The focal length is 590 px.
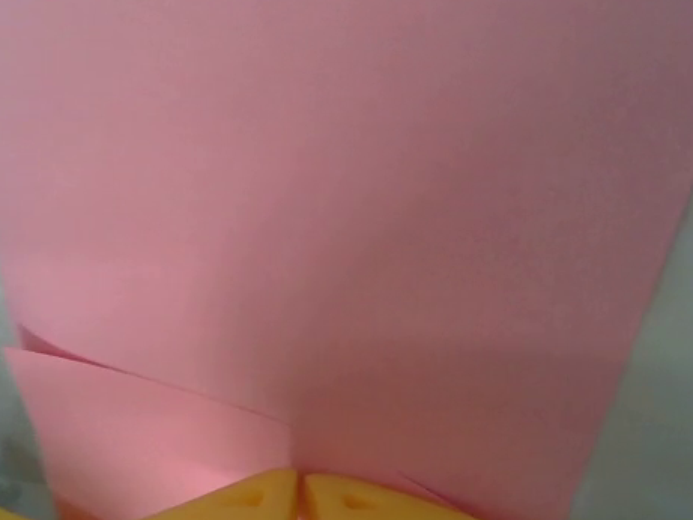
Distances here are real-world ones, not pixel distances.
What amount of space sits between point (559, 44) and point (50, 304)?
9.1 cm

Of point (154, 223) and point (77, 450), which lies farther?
point (77, 450)

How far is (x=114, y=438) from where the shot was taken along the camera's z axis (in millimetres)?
109

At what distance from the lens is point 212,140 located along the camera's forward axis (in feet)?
0.249

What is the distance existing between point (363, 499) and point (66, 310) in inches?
2.42

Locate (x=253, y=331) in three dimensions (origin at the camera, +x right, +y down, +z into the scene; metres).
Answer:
(-0.013, 0.010, 0.084)

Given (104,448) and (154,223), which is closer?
(154,223)

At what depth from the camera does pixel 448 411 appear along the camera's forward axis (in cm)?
7.5

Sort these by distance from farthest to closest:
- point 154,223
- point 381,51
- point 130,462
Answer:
point 130,462 > point 154,223 > point 381,51

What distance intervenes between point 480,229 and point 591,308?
1.4 centimetres

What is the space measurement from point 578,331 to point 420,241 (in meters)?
0.019

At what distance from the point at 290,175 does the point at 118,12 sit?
0.032 metres

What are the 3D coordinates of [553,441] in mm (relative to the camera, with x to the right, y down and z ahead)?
(24, 21, 70)

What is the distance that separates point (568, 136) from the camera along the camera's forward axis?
0.191 ft

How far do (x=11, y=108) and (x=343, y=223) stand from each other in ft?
0.193

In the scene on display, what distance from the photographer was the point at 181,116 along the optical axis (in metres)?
0.077

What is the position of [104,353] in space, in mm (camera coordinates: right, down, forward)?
(-43, 17, 101)

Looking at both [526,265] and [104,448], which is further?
[104,448]

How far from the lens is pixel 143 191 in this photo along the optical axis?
0.084 m

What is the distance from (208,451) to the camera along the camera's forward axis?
0.322ft

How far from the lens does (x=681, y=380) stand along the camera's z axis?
62 mm

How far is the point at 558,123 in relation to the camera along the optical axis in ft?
0.191

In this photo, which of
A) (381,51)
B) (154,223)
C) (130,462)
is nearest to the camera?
(381,51)
